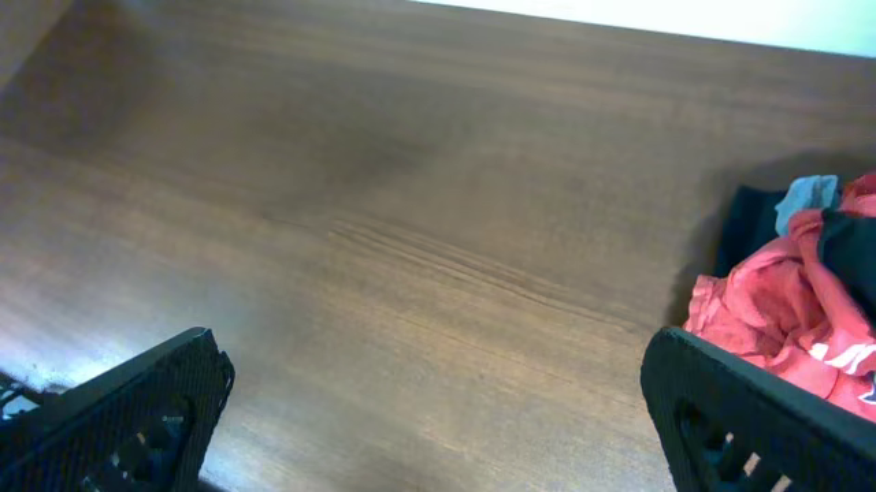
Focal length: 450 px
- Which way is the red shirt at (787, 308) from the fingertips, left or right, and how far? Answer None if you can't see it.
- 30.3cm to the right, roughly.
